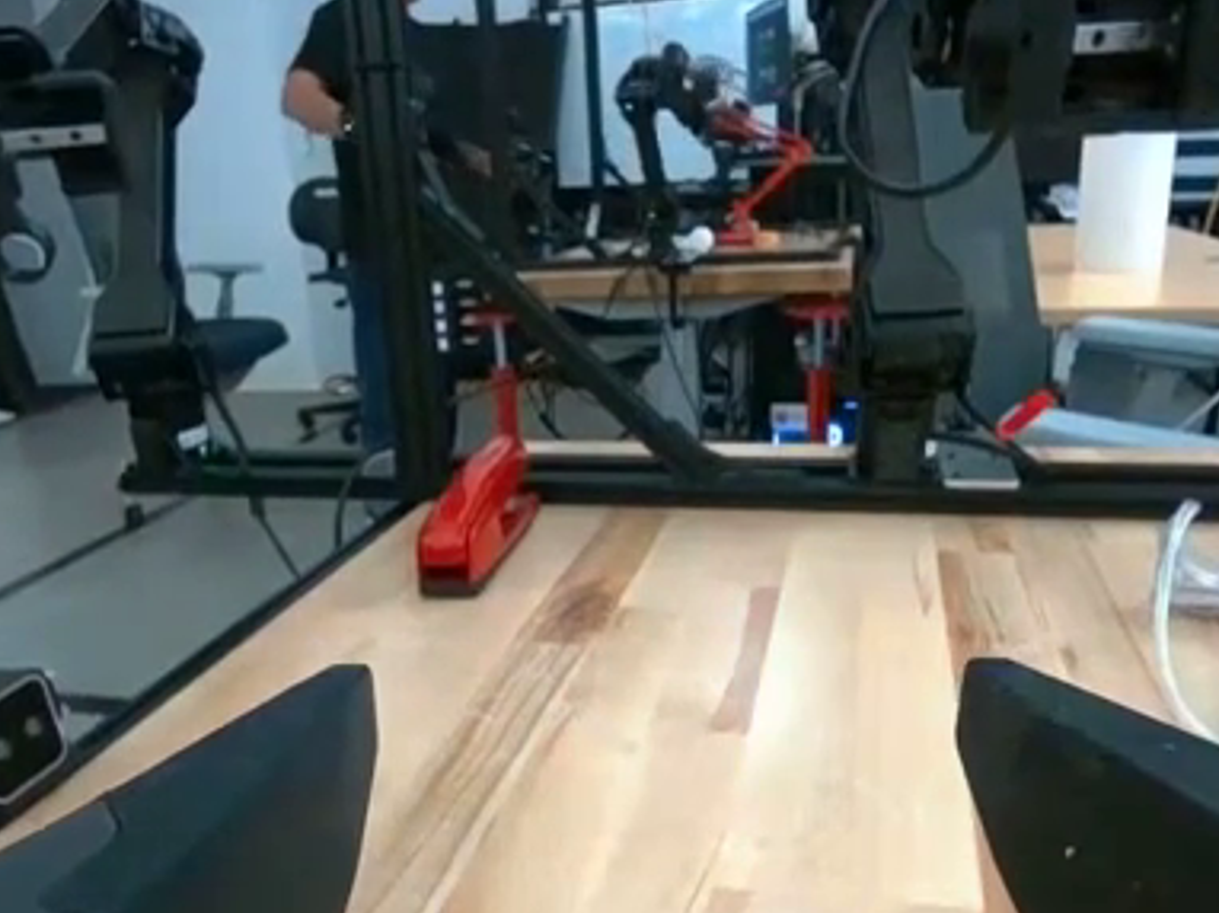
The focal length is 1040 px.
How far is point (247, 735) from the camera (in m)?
0.08
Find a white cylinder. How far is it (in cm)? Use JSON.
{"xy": [1128, 164], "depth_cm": 196.9}
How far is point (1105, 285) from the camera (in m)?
1.84
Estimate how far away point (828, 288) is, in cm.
218.6
